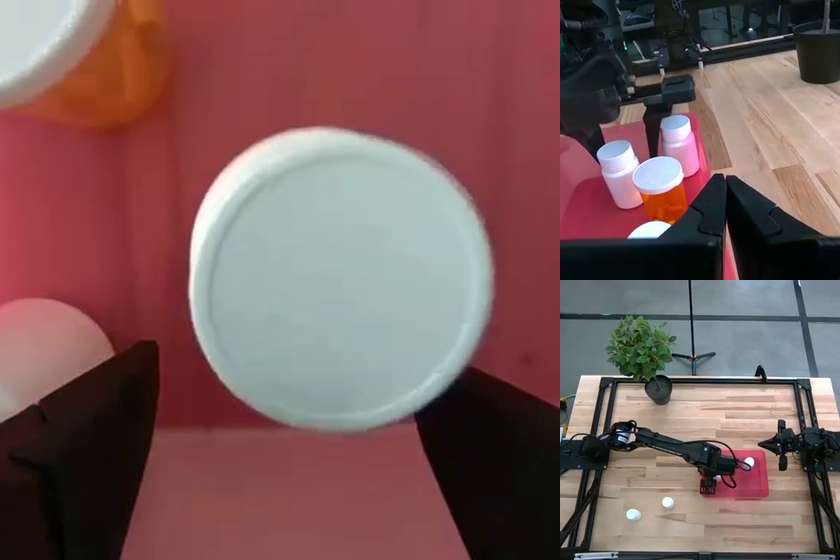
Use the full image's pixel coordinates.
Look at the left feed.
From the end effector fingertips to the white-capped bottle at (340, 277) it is 2 inches.
